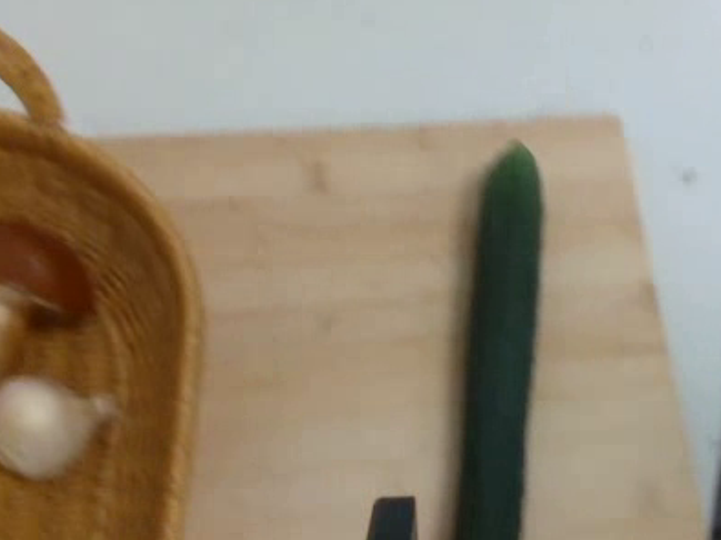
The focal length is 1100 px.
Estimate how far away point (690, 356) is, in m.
0.638
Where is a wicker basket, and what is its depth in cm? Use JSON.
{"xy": [88, 537], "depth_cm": 54.4}
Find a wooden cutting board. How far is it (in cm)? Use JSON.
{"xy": [328, 240], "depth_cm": 63.0}
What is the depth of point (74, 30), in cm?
67.1
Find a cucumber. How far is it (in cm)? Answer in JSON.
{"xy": [504, 304], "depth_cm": 58.6}
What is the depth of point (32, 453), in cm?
52.1
